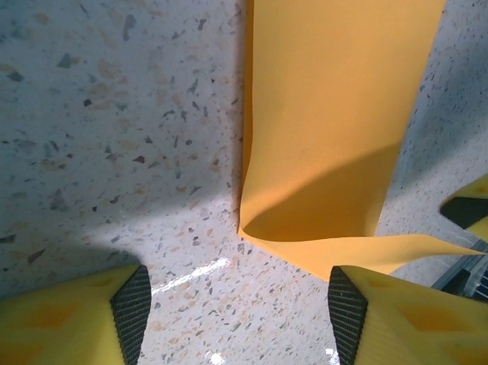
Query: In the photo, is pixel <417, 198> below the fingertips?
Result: no
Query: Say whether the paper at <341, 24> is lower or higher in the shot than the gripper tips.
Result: higher
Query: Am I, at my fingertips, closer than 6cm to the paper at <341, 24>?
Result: no
